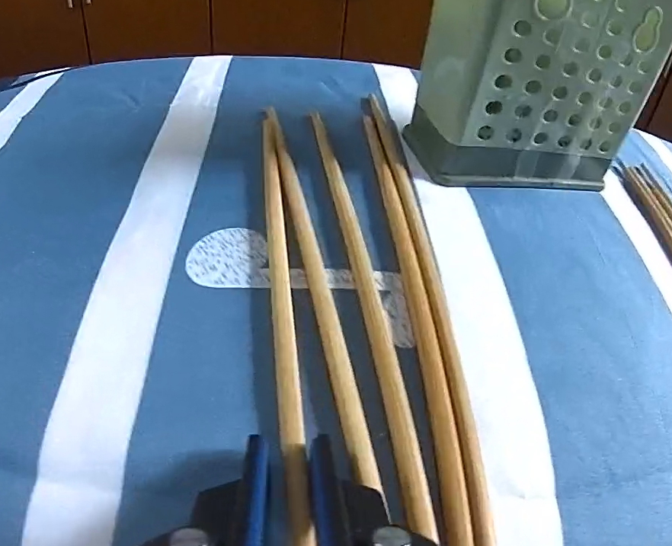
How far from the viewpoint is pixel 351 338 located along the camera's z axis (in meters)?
0.16

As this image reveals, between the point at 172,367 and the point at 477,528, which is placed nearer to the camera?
the point at 477,528

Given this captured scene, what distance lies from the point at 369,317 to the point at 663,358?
0.14 meters

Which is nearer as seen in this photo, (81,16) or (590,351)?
(590,351)

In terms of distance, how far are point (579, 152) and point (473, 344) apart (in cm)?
15.1

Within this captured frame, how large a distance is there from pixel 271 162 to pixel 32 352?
0.14 meters

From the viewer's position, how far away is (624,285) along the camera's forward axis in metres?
0.20

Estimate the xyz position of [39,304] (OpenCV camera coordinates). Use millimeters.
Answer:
(-110, 9, 150)

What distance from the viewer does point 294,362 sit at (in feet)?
0.48

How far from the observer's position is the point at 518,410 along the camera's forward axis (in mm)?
146

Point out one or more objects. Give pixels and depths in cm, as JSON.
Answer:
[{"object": "green perforated holder", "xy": [542, 68], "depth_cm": 19.1}]

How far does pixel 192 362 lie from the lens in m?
0.14

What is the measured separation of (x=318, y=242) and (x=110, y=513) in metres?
0.13

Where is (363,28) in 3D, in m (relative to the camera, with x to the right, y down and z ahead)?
(0.093, -0.718, 1.239)

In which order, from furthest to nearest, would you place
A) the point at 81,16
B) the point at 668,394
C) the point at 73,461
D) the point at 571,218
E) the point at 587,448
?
the point at 81,16 → the point at 571,218 → the point at 668,394 → the point at 587,448 → the point at 73,461

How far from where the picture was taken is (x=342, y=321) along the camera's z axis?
0.16m

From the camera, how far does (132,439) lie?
0.12 metres

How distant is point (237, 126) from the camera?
24.8 cm
